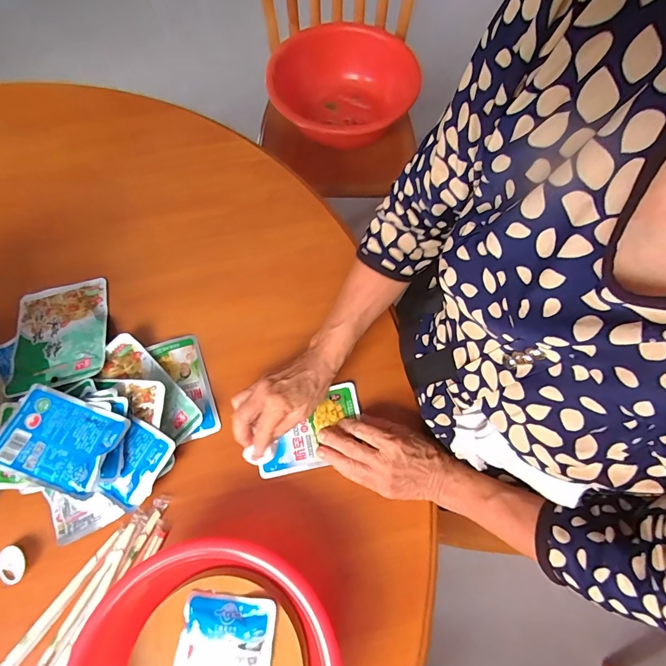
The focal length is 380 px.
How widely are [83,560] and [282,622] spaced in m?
0.225

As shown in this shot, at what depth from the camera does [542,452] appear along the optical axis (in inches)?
10.89

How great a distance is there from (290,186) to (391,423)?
1.217ft

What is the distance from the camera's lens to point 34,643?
0.382 m

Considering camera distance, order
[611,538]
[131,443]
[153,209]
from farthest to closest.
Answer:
[153,209] → [131,443] → [611,538]

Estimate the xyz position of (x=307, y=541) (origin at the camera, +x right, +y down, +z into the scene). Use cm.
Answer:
(-2.8, 23.1, 42.5)

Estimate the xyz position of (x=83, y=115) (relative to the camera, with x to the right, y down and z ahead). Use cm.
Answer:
(-40.2, -35.0, 61.8)

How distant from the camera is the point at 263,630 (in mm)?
362

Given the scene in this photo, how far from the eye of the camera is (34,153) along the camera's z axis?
1.949ft

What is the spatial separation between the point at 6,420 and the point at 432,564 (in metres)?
0.482

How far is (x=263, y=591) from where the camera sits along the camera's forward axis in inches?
14.79

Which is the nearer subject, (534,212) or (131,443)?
(534,212)

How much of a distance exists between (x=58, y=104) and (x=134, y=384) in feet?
1.671

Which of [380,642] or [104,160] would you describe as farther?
[104,160]

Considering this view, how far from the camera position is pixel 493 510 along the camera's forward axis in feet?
1.177

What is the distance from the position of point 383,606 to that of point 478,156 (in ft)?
1.426

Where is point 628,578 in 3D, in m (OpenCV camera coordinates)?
(0.209, 0.174, 0.272)

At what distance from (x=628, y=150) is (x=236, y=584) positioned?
454mm

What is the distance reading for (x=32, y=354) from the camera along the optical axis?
1.533 feet

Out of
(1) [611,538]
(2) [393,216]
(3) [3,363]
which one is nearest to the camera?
(1) [611,538]

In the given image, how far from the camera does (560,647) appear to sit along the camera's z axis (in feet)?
3.332

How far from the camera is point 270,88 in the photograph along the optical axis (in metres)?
0.932

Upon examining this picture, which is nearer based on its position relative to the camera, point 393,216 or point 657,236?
point 657,236
